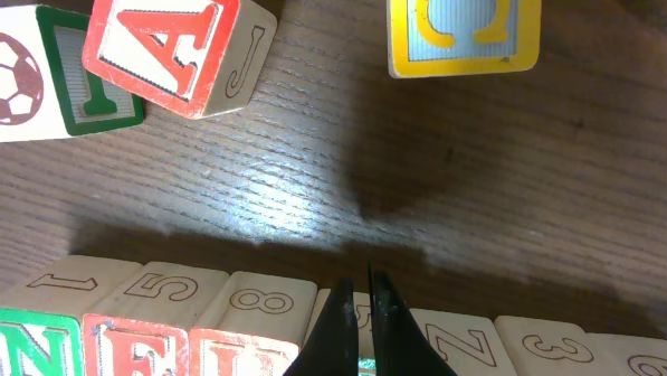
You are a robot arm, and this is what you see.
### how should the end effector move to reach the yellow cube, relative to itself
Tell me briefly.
That's 23 millimeters right, 69 millimeters up and 8 millimeters forward.

